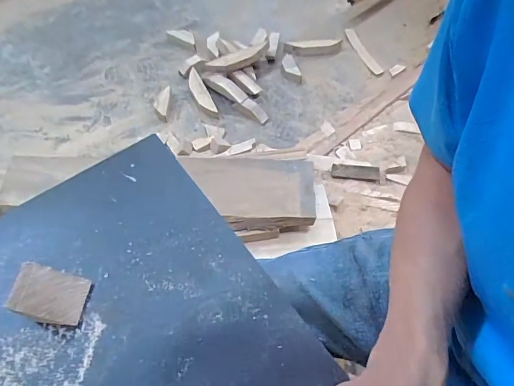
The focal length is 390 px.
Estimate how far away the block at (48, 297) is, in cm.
34.5
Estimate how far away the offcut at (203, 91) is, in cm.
145.2
